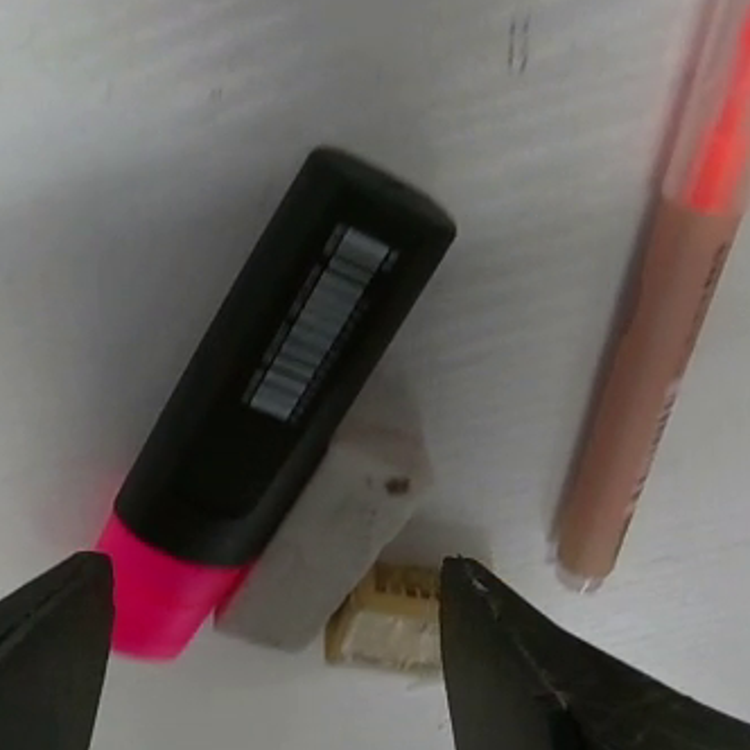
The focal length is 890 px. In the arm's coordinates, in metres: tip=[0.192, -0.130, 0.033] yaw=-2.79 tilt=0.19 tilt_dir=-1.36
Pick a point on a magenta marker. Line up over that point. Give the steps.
Magenta marker: at (276, 391)
Spot straight below the gripper: (272, 532)
Offset right in the image ≈ 0.002 m
Offset up in the image ≈ 0.030 m
Image right, in the arm's axes = (cos(yaw), sin(yaw)) = (cos(-2.79), sin(-2.79)) = (-0.939, -0.344)
Image up, in the arm's axes = (-sin(yaw), cos(yaw)) = (0.344, -0.939)
Move = offset right × image right + offset up × image up = 0.002 × (-0.939, -0.344) + 0.030 × (0.344, -0.939) = (0.008, -0.029) m
New position = tip + move = (0.192, -0.130) + (0.008, -0.029) = (0.200, -0.159) m
Distance to move = √(0.008² + (-0.029)²) = 0.030 m
Lined up before moving (within 0.02 m)? 0.030 ≥ 0.02, so no
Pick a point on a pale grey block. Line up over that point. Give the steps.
Pale grey block: at (333, 534)
Spot straight below the gripper: (272, 532)
Offset right in the image ≈ 0.012 m
Offset up in the image ≈ -0.003 m
Image right, in the arm's axes = (cos(yaw), sin(yaw)) = (cos(-2.79), sin(-2.79)) = (-0.939, -0.344)
Image up, in the arm's axes = (-sin(yaw), cos(yaw)) = (0.344, -0.939)
Move = offset right × image right + offset up × image up = 0.012 × (-0.939, -0.344) + (-0.003) × (0.344, -0.939) = (-0.012, -0.001) m
New position = tip + move = (0.192, -0.130) + (-0.012, -0.001) = (0.180, -0.131) m
Distance to move = √((-0.012)² + (-0.001)²) = 0.012 m
Lined up before moving (within 0.02 m)? 0.012 < 0.02, so yes
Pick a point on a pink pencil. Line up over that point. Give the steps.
Pink pencil: at (660, 358)
Spot straight below the gripper: (272, 532)
Offset right in the image ≈ 0.062 m
Offset up in the image ≈ 0.034 m
Image right, in the arm's axes = (cos(yaw), sin(yaw)) = (cos(-2.79), sin(-2.79)) = (-0.939, -0.344)
Image up, in the arm's axes = (-sin(yaw), cos(yaw)) = (0.344, -0.939)
Move = offset right × image right + offset up × image up = 0.062 × (-0.939, -0.344) + 0.034 × (0.344, -0.939) = (-0.047, -0.053) m
New position = tip + move = (0.192, -0.130) + (-0.047, -0.053) = (0.145, -0.183) m
Distance to move = √((-0.047)² + (-0.053)²) = 0.071 m
Lined up before moving (within 0.02 m)? 0.071 ≥ 0.02, so no
